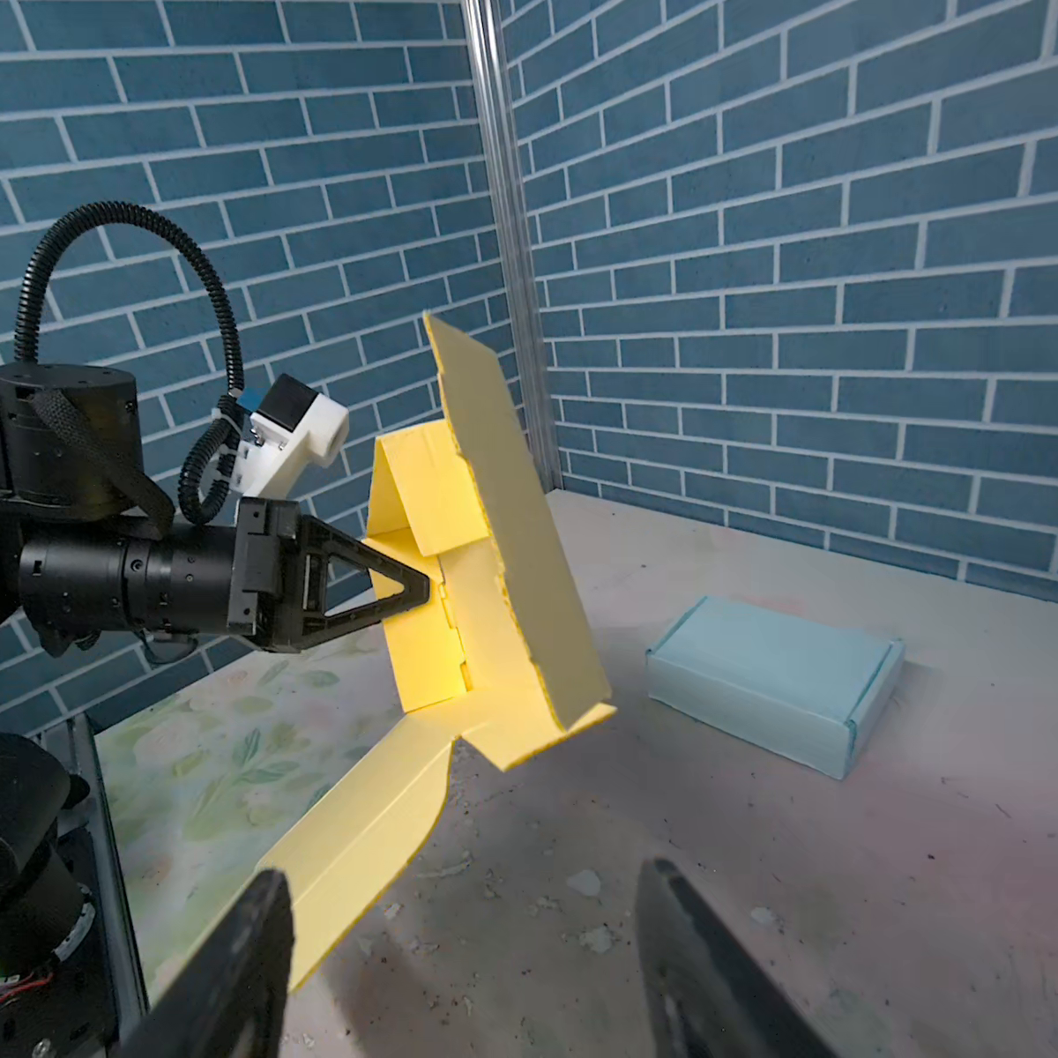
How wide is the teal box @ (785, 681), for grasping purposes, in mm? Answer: Roughly 109 mm
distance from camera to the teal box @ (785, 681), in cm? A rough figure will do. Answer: Roughly 44 cm
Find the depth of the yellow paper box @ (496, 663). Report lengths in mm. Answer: Roughly 310 mm
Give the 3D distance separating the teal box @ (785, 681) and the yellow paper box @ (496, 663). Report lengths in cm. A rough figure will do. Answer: Roughly 26 cm
